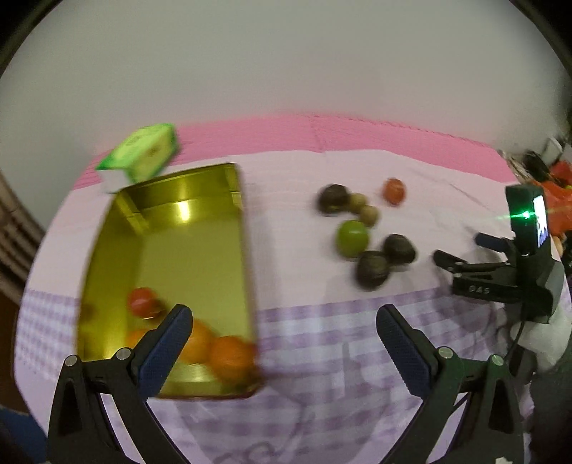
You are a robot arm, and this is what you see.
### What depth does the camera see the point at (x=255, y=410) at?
Roughly 14.4cm.

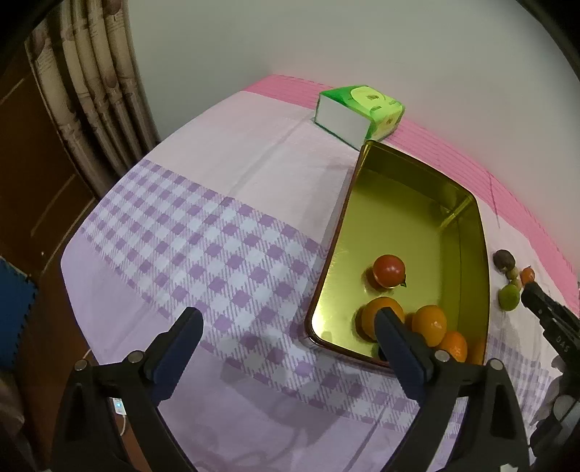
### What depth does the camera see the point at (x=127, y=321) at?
Roughly 16.4cm.

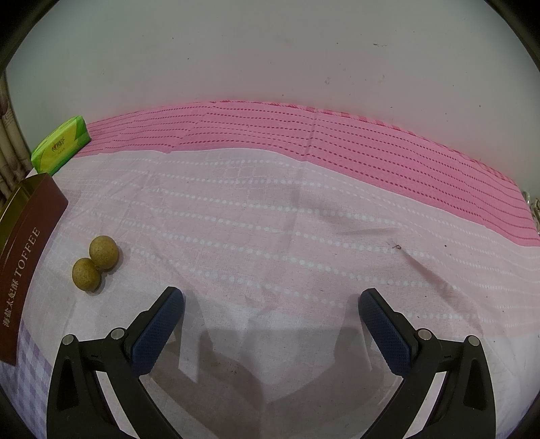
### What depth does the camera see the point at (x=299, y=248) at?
Roughly 12.7cm.

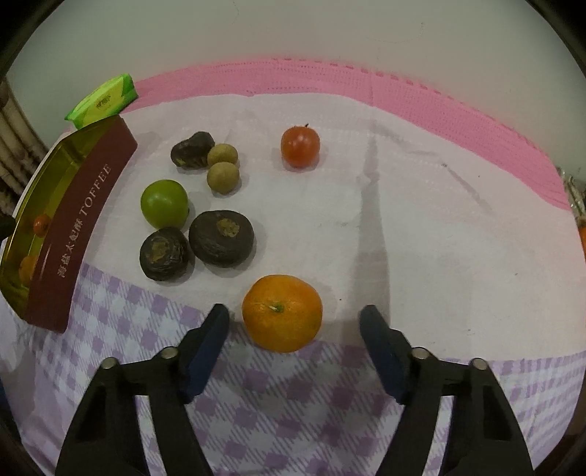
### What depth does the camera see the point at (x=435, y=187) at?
Roughly 16.9cm.

